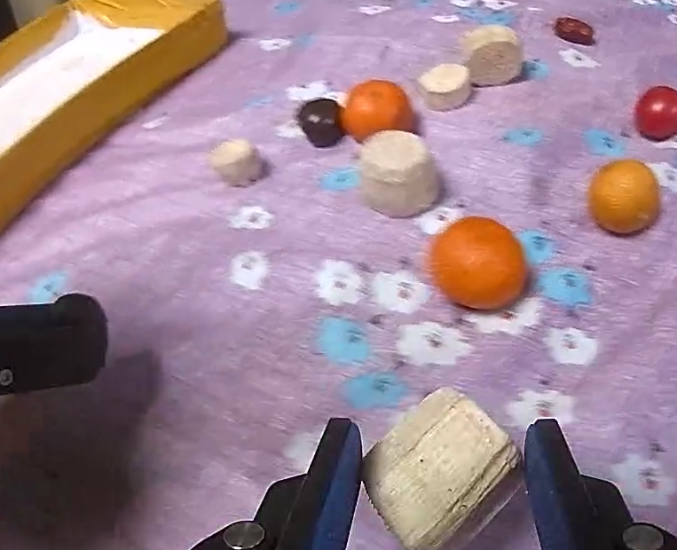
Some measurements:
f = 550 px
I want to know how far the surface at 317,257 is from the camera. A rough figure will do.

around 22 cm

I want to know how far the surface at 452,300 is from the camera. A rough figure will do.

around 19 cm

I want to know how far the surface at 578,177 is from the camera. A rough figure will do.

around 23 cm

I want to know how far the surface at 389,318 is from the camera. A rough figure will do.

around 20 cm

